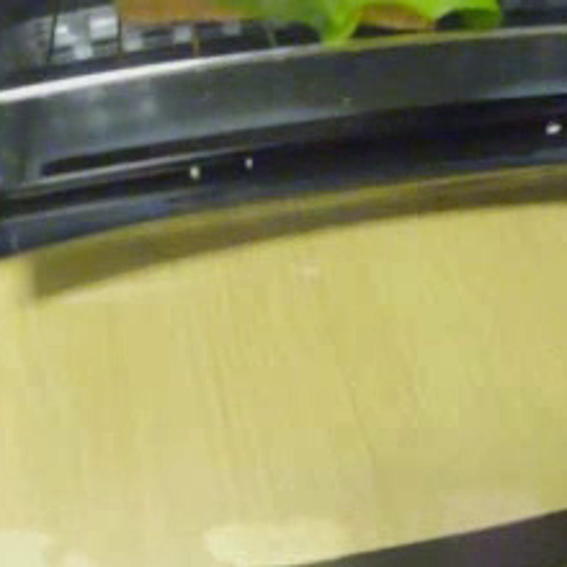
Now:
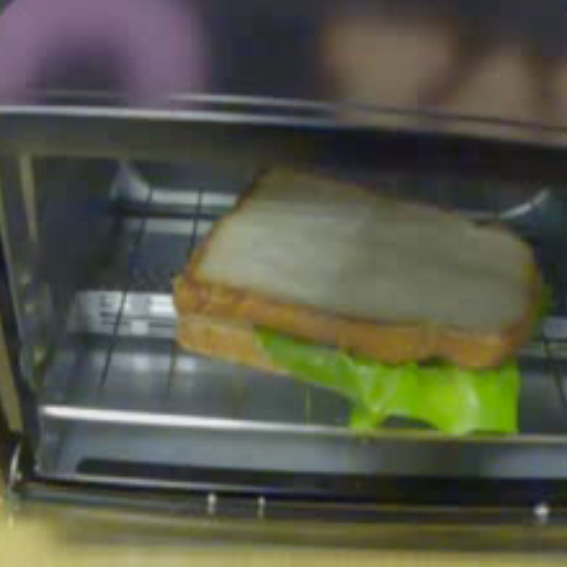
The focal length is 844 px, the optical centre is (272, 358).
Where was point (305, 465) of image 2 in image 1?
[287, 116]
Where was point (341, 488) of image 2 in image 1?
[332, 133]
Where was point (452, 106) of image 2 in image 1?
out of view
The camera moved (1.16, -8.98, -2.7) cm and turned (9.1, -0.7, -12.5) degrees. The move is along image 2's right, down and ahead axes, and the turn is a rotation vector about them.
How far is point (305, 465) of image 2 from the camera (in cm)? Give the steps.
In image 1: (287, 116)
Lens distortion: too large to triangulate
Estimated depth ~ 31.9 cm
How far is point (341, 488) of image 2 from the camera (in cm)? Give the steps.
In image 1: (332, 133)
Lens distortion: too large to triangulate
Estimated depth ~ 31.6 cm
